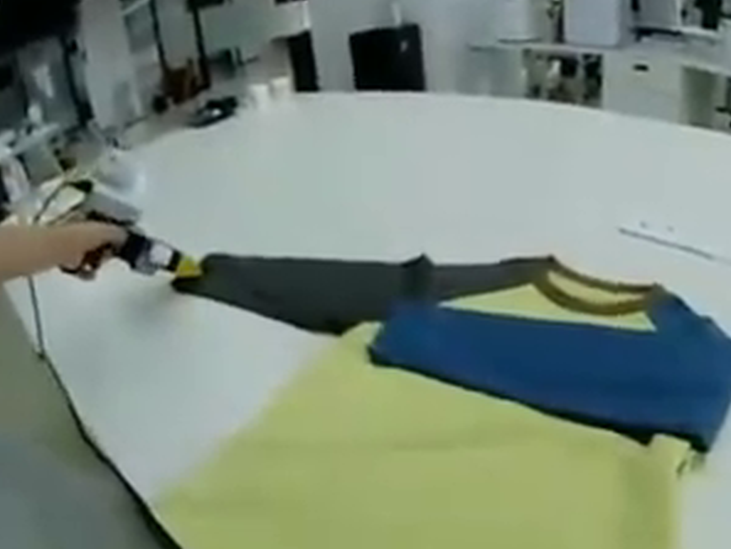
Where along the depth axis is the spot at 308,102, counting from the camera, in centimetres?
163.6 centimetres

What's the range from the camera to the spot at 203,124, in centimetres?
169.7 centimetres

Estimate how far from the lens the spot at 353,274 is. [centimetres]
59.7 centimetres

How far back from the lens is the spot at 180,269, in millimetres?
635 millimetres

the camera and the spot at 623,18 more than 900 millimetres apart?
yes

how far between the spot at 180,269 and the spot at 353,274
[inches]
8.9 inches

